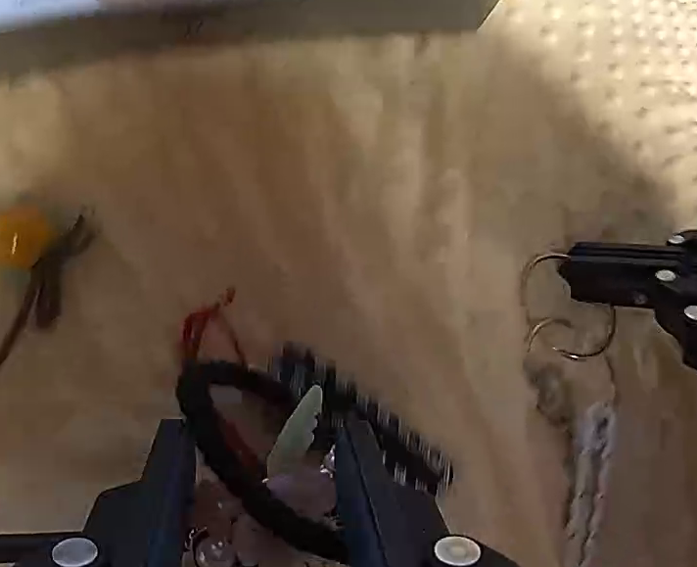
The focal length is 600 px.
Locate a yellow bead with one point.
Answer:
(18,234)

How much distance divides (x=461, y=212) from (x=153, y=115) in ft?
0.382

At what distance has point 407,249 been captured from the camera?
0.203 meters

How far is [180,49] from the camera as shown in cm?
19.3

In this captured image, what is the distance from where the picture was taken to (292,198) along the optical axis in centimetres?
19.2

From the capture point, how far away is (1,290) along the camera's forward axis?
5.35 inches

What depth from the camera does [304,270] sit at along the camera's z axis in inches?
7.11

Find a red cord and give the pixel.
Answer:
(206, 316)

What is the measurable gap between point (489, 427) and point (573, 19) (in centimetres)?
25.3

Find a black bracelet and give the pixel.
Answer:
[212,439]

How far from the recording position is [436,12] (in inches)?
9.78

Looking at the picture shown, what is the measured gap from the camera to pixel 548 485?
17.7 centimetres

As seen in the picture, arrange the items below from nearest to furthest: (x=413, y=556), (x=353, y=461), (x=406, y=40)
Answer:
(x=413, y=556) < (x=353, y=461) < (x=406, y=40)

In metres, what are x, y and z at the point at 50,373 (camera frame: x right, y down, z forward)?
(-0.072, 0.022, 0.133)

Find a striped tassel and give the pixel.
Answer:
(396, 436)

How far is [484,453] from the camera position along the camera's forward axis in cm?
17.3

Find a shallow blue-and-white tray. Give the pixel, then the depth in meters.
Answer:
(96,43), 0.167 meters

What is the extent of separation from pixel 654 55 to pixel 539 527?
305mm

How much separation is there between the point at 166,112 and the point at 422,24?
13.2cm

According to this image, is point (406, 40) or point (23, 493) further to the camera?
point (406, 40)

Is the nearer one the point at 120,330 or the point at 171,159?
the point at 120,330

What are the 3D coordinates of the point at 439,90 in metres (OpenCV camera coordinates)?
(0.042, -0.085, 0.256)

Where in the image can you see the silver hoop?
(537, 280)
